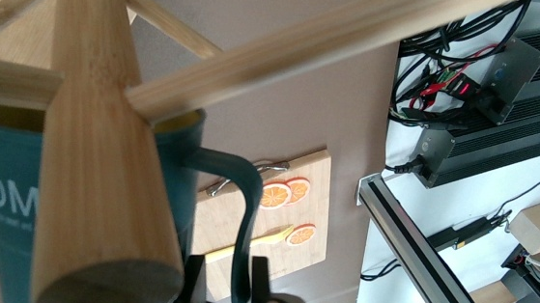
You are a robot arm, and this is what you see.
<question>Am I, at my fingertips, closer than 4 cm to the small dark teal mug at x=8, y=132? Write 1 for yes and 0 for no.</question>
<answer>0</answer>
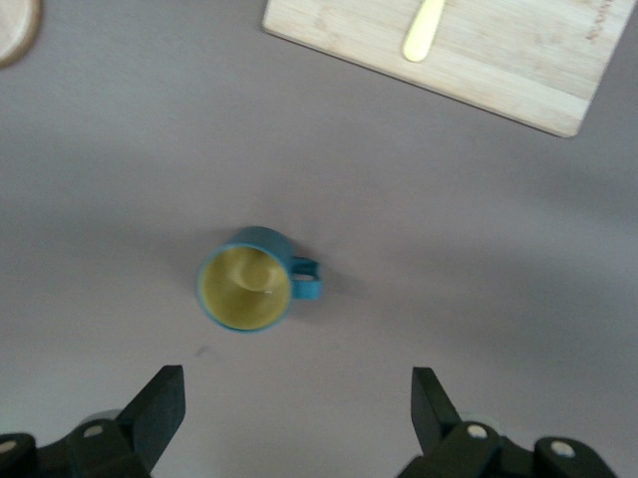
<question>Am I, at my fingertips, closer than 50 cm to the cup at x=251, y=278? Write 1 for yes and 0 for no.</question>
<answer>1</answer>
